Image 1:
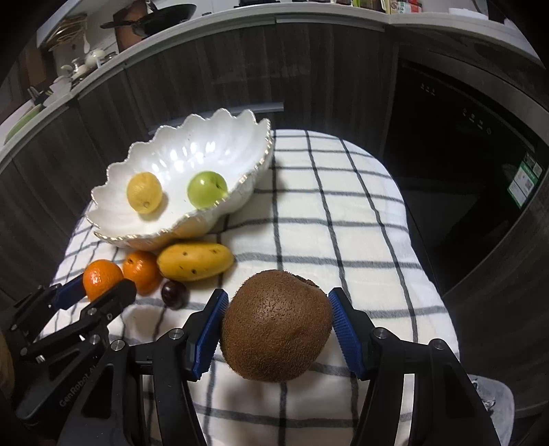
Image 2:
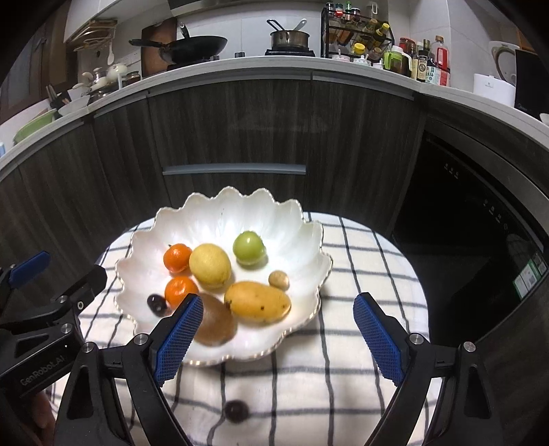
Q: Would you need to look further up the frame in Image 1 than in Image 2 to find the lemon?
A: yes
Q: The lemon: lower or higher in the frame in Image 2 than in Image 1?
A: lower
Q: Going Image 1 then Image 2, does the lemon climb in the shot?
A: no
